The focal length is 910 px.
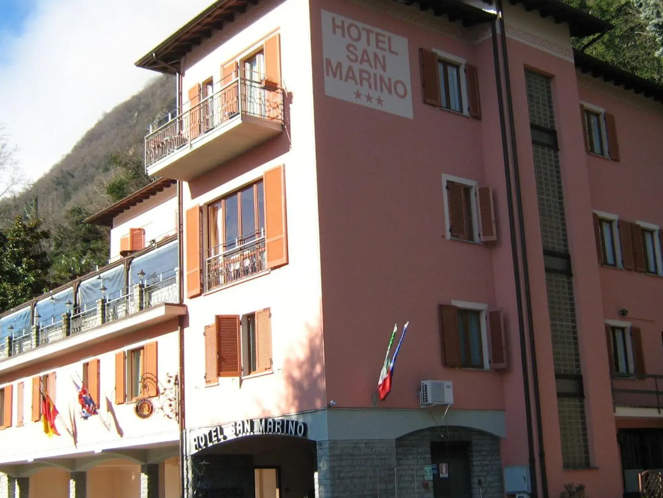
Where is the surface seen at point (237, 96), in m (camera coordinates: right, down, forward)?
(-2.04, -3.30, 19.75)

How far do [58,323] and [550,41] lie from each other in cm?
1670

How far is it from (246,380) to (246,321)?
1250mm

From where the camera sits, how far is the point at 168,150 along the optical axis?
21.6 m

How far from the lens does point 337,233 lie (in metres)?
18.2

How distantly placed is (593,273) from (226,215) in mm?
8899

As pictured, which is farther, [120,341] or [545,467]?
[120,341]

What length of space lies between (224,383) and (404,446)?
13.9 feet

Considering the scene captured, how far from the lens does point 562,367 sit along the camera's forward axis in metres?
20.8

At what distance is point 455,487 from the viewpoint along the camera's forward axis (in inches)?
762

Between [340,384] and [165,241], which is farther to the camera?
[165,241]

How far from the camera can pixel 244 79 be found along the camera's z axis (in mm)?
19374

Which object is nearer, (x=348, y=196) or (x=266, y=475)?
(x=348, y=196)

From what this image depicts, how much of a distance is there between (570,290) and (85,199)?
6316 centimetres

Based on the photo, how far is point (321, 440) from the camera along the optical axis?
1722cm

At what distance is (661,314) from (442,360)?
28.0 feet

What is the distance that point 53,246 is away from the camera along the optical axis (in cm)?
6245

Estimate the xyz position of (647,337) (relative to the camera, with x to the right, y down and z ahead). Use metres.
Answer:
(8.38, 2.33, 24.08)

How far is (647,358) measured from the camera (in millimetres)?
23793

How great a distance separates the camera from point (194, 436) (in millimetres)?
20731

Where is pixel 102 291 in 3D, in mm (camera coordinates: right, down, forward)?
(-6563, 1221, 26132)
